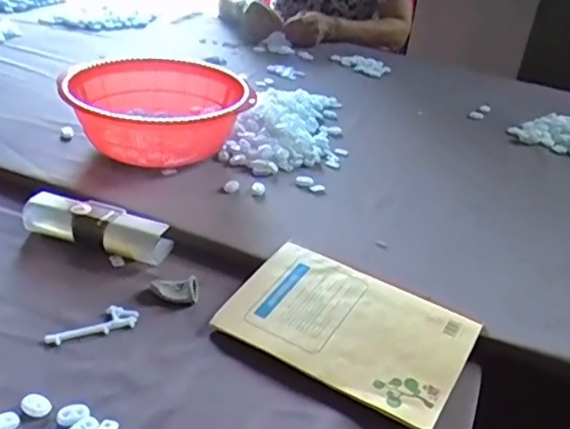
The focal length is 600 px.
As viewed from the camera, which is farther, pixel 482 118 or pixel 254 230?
pixel 482 118

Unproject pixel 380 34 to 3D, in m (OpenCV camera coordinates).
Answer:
(0.250, -0.470, 1.564)

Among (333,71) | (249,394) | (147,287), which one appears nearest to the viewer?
(249,394)

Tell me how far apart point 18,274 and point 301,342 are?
291mm

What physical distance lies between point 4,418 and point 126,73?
534 mm

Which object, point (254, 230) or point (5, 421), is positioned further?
point (254, 230)

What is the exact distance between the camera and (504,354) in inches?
22.05

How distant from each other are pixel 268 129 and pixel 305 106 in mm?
169

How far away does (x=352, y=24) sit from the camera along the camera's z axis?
1.491 metres

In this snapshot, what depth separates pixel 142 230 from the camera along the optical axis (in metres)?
0.618

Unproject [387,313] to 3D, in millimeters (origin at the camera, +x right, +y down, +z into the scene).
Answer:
(94, 91, 549)

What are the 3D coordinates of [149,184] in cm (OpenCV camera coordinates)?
(-17.0, -3.8, 75.4)

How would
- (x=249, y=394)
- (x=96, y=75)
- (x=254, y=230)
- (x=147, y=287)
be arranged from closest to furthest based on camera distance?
1. (x=249, y=394)
2. (x=147, y=287)
3. (x=254, y=230)
4. (x=96, y=75)

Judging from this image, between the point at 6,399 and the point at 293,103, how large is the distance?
0.653 m

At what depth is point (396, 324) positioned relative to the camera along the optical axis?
538mm

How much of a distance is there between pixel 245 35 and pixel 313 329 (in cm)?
105.0

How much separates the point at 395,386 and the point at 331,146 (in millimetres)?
468

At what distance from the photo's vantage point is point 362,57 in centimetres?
134.9

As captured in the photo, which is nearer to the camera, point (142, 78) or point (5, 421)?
point (5, 421)

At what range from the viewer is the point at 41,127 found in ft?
2.796

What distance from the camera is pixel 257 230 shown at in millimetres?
722

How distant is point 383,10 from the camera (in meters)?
1.622

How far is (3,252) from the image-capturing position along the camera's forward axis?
621 mm
